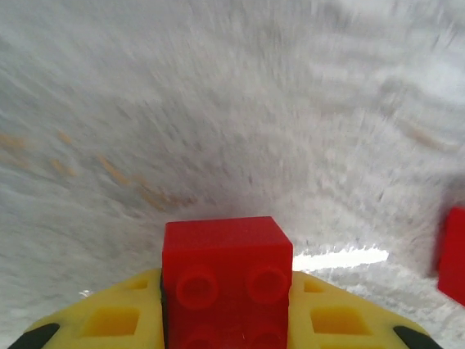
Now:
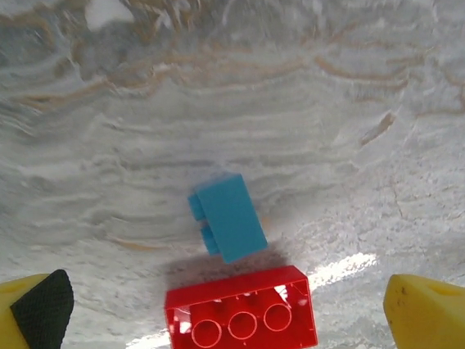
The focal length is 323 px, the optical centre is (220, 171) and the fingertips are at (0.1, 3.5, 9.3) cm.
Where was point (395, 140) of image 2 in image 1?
out of view
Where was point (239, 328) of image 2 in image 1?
out of view
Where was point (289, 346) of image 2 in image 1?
out of view
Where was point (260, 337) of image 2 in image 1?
out of view
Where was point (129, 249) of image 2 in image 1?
[414, 141]
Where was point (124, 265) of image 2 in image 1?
[401, 160]
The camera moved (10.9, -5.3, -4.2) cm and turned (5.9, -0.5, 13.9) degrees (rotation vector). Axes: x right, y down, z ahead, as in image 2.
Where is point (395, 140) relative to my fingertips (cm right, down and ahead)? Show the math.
Same point in image 1: out of view, so can't triangulate
Depth ~ 17.0 cm
Right of the camera = (x - centre x) * depth / focal length = (395 - 220) * 17.0 / 323 = 9.2 cm
Down from the camera = (y - centre y) * depth / focal length = (140 - 171) * 17.0 / 323 = -1.6 cm
From the fingertips = (right, down, depth) - fingertips = (9.2, -1.6, 17.0) - (0.1, 3.5, 9.3) = (9.1, -5.1, 7.7) cm
Between the fingers? no
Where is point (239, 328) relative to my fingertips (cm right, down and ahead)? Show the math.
Same point in image 1: out of view, so can't triangulate
Depth ~ 14.1 cm
Right of the camera = (x - centre x) * depth / focal length = (239 - 220) * 14.1 / 323 = 0.8 cm
Down from the camera = (y - centre y) * depth / focal length = (328 - 171) * 14.1 / 323 = 6.9 cm
From the fingertips = (right, down, depth) - fingertips = (0.8, 6.9, 14.1) - (0.1, 3.5, 9.3) = (0.7, 3.4, 4.8) cm
Between the fingers? no
